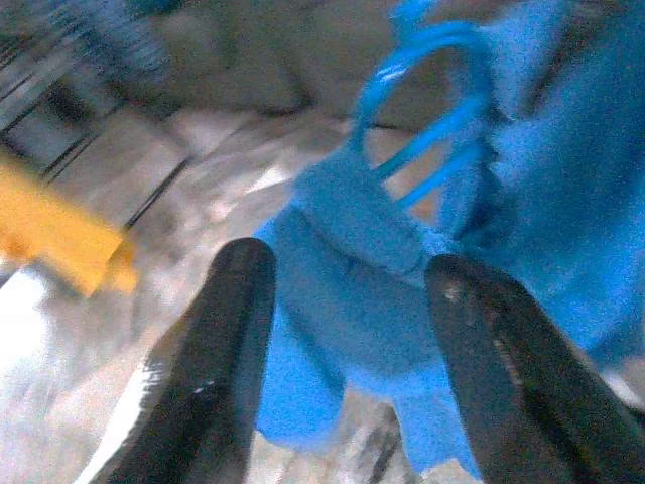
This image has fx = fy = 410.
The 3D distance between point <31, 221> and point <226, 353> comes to 98.3 centimetres.
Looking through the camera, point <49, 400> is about 100.3 centimetres away.
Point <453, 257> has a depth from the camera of 9.3 centimetres.
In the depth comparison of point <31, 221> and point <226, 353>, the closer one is point <226, 353>.
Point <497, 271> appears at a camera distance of 8.0 centimetres.
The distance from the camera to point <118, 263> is 89.1 centimetres.
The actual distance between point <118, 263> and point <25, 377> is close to 49.6 centimetres.
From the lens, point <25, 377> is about 107.4 centimetres away.
